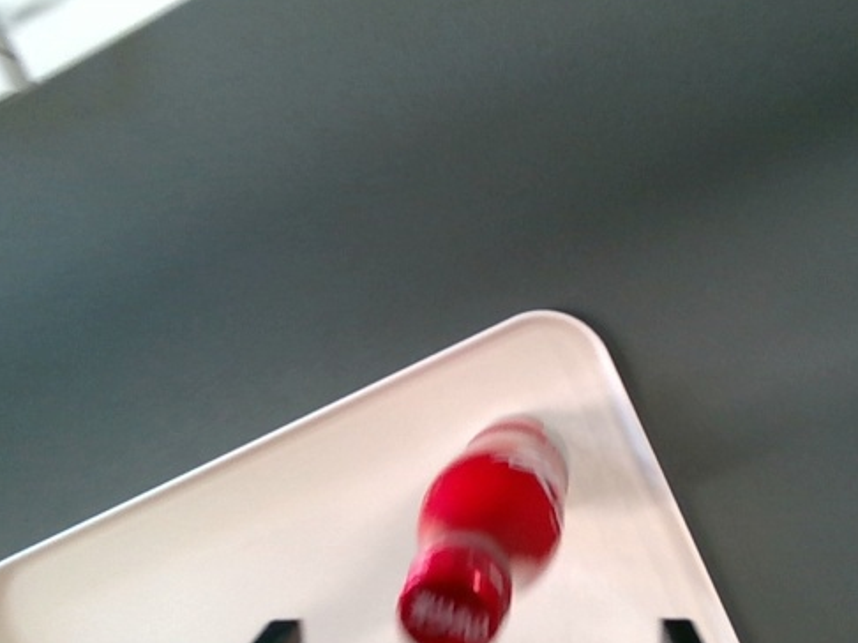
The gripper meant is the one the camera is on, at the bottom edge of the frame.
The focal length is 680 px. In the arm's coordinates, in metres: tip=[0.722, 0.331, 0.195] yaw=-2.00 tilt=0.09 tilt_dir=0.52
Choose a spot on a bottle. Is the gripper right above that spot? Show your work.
Bottle: pixel (472, 544)
Where the gripper would land: (493, 580)
Error right in the picture ≈ -0.007 m
Error up in the picture ≈ 0.007 m
Picture right, in the arm's axes = (cos(yaw), sin(yaw)) = (cos(-2.00), sin(-2.00)) = (-0.416, -0.909)
Picture up, in the arm's axes = (-sin(yaw), cos(yaw)) = (0.909, -0.416)
Move = error right · picture right + error up · picture up = -0.007 · (-0.416, -0.909) + 0.007 · (0.909, -0.416) = (0.009, 0.003) m
Goal = tip + move = (0.722, 0.331) + (0.009, 0.003) = (0.731, 0.334) m
Distance to move = √(0.009² + 0.003²) = 0.009 m
Lined up (within 0.02 m)? 0.009 < 0.02, so yes
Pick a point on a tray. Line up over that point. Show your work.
Tray: pixel (209, 562)
Where the gripper would land: (493, 580)
Error right in the picture ≈ -0.171 m
Error up in the picture ≈ -0.043 m, ignoring height (the point only appears above the landing spot because of the viewpoint)
Picture right, in the arm's axes = (cos(yaw), sin(yaw)) = (cos(-2.00), sin(-2.00)) = (-0.416, -0.909)
Picture up, in the arm's axes = (-sin(yaw), cos(yaw)) = (0.909, -0.416)
Move = error right · picture right + error up · picture up = -0.171 · (-0.416, -0.909) + (-0.043) · (0.909, -0.416) = (0.032, 0.173) m
Goal = tip + move = (0.722, 0.331) + (0.032, 0.173) = (0.754, 0.504) m
Distance to move = √(0.032² + 0.173²) = 0.176 m
Lined up before the move (within 0.02 m)? 0.176 ≥ 0.02, so no
